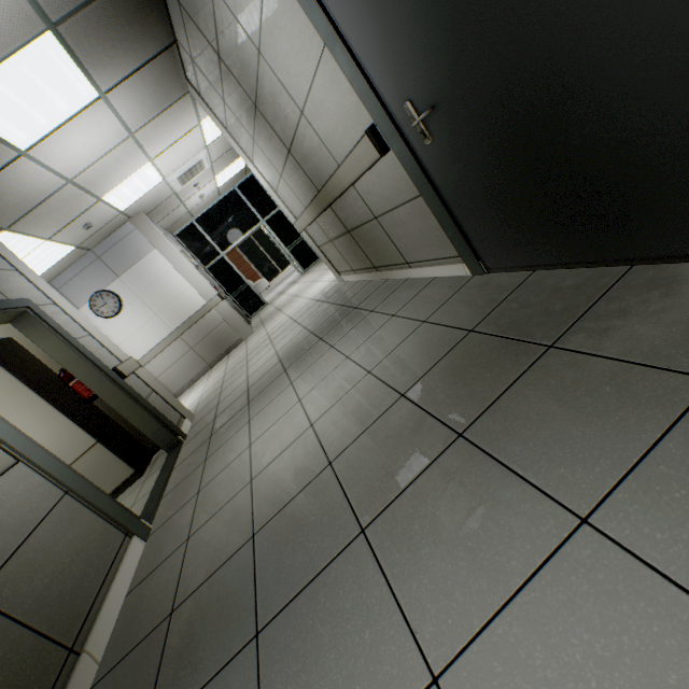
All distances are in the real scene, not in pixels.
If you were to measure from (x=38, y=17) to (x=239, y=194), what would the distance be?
817 centimetres

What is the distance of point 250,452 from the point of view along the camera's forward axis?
8.22ft

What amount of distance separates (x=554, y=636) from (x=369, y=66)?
229cm

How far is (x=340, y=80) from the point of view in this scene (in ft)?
6.70

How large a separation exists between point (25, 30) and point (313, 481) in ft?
12.6

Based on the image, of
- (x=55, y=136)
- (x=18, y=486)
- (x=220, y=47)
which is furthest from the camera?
(x=55, y=136)

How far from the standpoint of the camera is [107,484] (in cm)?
397

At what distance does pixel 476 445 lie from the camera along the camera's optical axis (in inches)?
47.8

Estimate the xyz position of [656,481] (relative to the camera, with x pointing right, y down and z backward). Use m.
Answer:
(0.72, 0.32, -0.79)

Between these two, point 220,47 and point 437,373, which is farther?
point 220,47

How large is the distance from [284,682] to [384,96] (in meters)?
2.47

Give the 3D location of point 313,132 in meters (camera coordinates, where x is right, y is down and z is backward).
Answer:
(-0.25, -1.70, -2.78)

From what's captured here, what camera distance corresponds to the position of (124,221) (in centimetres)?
678

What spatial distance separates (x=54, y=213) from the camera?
191 inches

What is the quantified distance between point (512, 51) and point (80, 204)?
6063 mm

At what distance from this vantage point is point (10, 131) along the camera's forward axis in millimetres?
3201

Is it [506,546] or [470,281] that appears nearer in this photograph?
[506,546]

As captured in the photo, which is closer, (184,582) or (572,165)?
(572,165)

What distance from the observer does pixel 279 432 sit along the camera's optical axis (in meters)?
2.45

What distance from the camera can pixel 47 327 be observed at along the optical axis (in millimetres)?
3504

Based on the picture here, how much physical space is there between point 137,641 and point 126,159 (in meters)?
5.71

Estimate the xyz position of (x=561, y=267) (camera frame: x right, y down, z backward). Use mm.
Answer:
(1081, -384, -1717)

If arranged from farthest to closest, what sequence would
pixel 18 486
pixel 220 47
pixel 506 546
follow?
1. pixel 220 47
2. pixel 18 486
3. pixel 506 546
